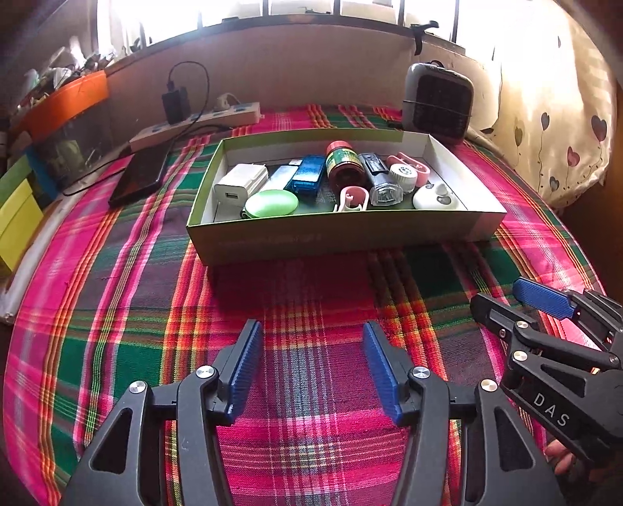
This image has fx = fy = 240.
**Question:** What is the distance between the dark phone at pixel <138, 175> and the brown bottle at pixel <343, 166>, measured point to point in millimetres? No need to be exact.
**Answer:** 257 millimetres

**Question:** What's the spatial distance between the white charger plug at pixel <237, 182> and the shallow cardboard box at pixel <338, 237> in millimetres? No need to be exact.
**Answer:** 95 millimetres

**Question:** How long would a straight line from the white ribbed cap at pixel <401, 175> to the small grey heater at pixel <437, 103> be in millimetres? No need to be exact.
**Answer:** 216 millimetres

**Question:** How far away from the viewer does the white charger plug at pixel <237, 182> sit in millimetres? No need to be exact.
**Answer:** 178 millimetres

**Question:** Tell me the distance from the camera to the dark torch at pixel <379, 180>. I need it in millimetres. No need to be exact.
**Answer:** 184 millimetres

**Question:** Find the distance between the white round gadget at pixel <434, 198> and the camera. I need it in millimetres. No need to be exact.
**Answer:** 180 millimetres

**Question:** In three-dimensional space, how far apart are the white power strip at pixel <203, 120> and the round green case at pixel <272, 202> in millimetres? No need to be exact.
**Answer:** 316 millimetres

